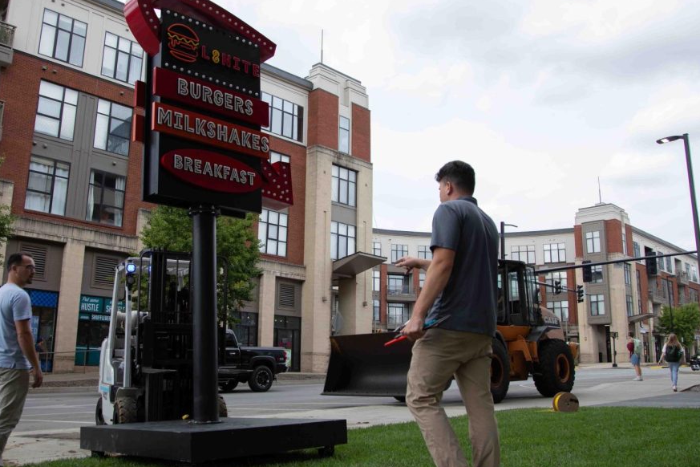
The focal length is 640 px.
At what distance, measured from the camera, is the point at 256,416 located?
1121 cm

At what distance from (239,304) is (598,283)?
58.4m

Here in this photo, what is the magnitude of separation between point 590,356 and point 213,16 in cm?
7255

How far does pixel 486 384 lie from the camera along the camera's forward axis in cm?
388

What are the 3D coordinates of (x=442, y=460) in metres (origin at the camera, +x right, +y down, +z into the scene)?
(0.51, 1.26, 3.60)

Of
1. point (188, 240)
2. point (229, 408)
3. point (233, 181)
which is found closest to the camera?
point (233, 181)

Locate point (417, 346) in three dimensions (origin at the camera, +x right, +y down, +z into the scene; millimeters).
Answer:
(396, 668, 3834)

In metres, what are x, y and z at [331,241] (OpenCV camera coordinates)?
(-1.16, 0.46, 39.04)

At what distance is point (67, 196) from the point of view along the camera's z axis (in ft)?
91.5

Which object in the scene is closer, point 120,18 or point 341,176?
point 120,18

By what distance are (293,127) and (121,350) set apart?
3133cm

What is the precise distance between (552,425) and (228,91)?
567 cm

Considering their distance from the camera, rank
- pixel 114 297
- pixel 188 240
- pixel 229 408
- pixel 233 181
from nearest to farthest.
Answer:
pixel 233 181 < pixel 114 297 < pixel 229 408 < pixel 188 240

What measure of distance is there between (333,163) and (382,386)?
28548 mm

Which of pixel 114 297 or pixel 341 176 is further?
pixel 341 176

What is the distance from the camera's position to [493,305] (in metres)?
3.87

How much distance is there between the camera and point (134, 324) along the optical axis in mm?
8353

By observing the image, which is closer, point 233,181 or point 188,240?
point 233,181

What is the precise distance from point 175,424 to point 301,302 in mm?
31955

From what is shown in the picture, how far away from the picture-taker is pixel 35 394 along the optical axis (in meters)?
18.4

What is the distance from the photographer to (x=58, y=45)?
2855 centimetres

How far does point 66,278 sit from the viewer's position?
26.9 m

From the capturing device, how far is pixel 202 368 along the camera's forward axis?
6.13 metres
